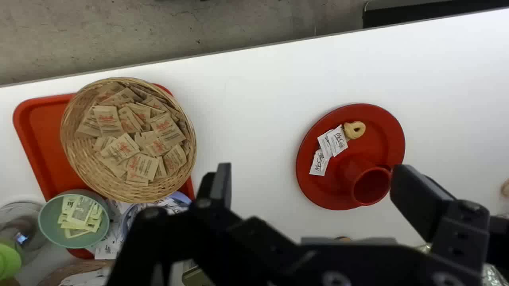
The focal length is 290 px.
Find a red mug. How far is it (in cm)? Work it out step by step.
Position in the image: (372, 187)
Edge pixels: (352, 199), (372, 162)
Apparent size = sqrt((372 - 352)^2 + (199 - 162)^2) = 42 px
Physical size: about 9.6 cm
Distance = focal length * physical size / apparent size = 290 * 9.6 / 42 = 66.3 cm
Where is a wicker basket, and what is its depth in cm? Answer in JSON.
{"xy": [187, 159], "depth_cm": 51.2}
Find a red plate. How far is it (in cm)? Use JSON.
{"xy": [381, 131], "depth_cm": 65.7}
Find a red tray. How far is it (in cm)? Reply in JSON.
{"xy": [37, 134], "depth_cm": 51.3}
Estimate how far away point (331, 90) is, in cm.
60.7
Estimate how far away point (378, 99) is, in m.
0.637
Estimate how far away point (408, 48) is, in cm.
60.9
